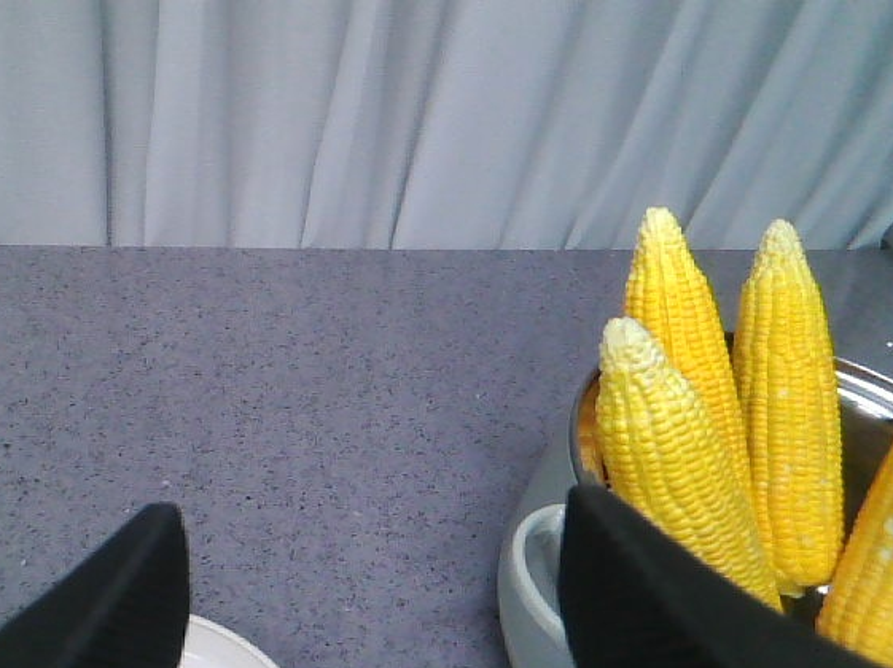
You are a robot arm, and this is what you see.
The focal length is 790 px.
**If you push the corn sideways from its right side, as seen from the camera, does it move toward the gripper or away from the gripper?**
toward the gripper

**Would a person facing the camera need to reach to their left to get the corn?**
yes

